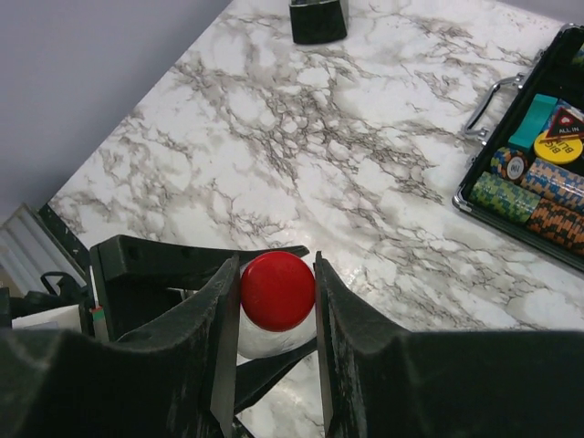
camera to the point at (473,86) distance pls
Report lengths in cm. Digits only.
51.5
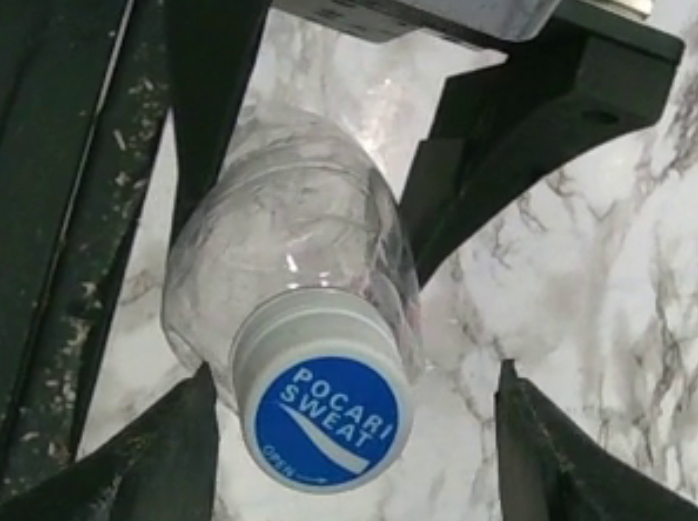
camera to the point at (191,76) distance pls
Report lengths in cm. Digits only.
20.2
